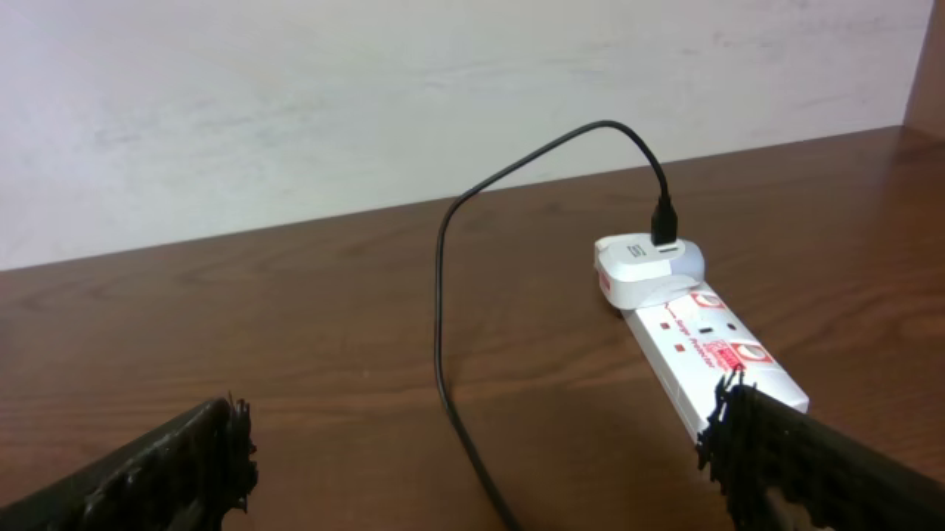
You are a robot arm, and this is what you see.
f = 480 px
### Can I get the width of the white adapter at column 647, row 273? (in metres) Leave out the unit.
0.076

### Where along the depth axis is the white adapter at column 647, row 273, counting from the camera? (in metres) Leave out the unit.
0.341

